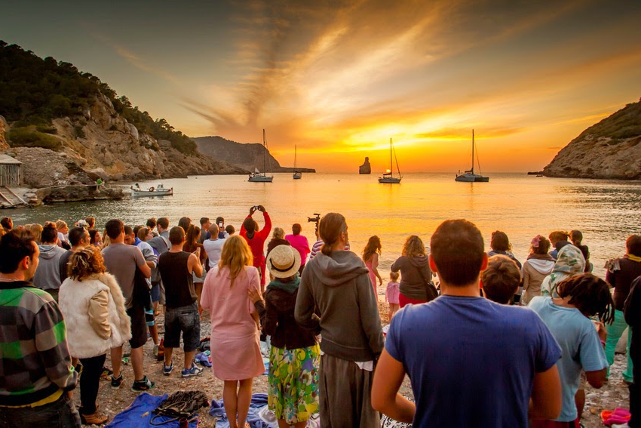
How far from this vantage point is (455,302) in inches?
68.6

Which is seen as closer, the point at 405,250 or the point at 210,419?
the point at 210,419

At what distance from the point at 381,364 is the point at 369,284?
1.24 meters

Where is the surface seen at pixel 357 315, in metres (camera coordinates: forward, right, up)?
(3.18, 0.30, -0.86)

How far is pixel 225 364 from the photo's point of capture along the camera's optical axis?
13.5ft

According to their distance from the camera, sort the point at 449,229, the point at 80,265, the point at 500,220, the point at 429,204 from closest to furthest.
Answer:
the point at 449,229 < the point at 80,265 < the point at 500,220 < the point at 429,204

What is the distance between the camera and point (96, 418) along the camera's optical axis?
4374mm

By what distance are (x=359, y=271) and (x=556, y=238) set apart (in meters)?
5.79

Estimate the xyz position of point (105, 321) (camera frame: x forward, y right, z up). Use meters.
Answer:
(4.07, -2.45, -1.23)

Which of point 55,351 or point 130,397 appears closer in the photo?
point 55,351

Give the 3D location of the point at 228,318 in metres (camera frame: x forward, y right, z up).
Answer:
(4.11, -1.05, -1.17)

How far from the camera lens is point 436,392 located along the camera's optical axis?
68.9 inches

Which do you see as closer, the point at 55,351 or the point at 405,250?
the point at 55,351

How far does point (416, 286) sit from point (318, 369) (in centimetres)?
279

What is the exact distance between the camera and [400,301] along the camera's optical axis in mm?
6488

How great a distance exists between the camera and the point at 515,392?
1711 millimetres

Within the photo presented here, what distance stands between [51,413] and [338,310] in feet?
7.46

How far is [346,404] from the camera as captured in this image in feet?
10.6

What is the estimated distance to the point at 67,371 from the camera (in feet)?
8.43

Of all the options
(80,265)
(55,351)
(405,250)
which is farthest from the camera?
(405,250)

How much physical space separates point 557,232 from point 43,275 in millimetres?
8776

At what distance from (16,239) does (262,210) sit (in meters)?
6.51

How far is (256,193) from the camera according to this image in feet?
259
